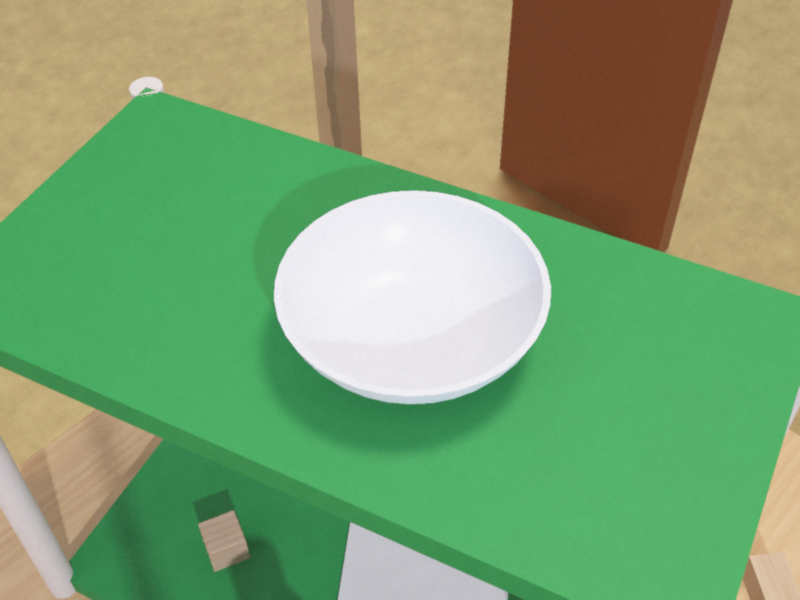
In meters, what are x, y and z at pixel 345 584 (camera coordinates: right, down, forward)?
(-0.036, 0.187, 0.674)

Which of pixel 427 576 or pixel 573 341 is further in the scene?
pixel 427 576

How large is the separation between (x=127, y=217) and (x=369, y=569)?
0.976 ft

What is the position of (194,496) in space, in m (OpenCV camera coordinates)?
(-0.145, 0.139, 0.722)

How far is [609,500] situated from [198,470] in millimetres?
402

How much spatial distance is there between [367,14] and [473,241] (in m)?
2.12

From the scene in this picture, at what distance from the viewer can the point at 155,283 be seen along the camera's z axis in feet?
1.61

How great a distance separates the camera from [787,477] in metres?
0.74

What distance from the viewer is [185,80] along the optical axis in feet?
7.63

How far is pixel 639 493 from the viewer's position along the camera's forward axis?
0.41 metres

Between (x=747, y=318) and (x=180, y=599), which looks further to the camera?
(x=180, y=599)

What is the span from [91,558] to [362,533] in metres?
0.18

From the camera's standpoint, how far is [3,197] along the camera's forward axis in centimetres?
207.2

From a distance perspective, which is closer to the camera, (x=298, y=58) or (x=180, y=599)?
(x=180, y=599)

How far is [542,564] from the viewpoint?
39.1cm

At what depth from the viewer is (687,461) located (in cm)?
42.0

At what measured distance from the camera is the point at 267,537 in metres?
0.70
